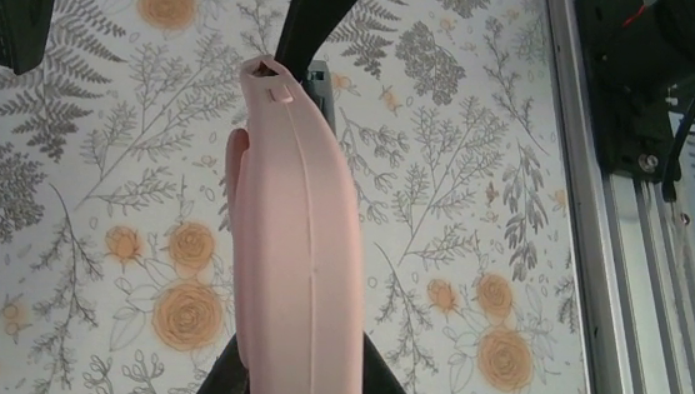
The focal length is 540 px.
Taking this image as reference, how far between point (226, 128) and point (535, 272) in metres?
0.236

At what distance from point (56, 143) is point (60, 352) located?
4.78 inches

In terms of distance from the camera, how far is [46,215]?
29.3 centimetres

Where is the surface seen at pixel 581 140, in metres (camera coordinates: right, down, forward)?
(0.186, -0.046, 0.453)

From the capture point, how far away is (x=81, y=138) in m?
0.315

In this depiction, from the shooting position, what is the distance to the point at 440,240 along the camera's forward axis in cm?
37.9

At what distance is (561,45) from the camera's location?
487 millimetres

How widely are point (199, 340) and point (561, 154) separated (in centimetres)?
31.1

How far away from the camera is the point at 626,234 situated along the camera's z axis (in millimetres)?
436

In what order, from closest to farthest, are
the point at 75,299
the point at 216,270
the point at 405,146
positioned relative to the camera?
the point at 75,299 → the point at 216,270 → the point at 405,146

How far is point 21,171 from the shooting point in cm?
29.6

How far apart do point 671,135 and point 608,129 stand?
0.062 meters

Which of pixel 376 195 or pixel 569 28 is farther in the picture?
pixel 569 28

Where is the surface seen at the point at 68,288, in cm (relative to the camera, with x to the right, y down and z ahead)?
(-15.4, 5.1, 28.6)

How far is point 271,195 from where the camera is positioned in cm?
6.2

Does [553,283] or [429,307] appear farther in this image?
[553,283]

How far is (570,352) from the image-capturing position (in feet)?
1.266

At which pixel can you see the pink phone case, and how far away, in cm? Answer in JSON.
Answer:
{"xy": [300, 265], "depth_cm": 6.0}
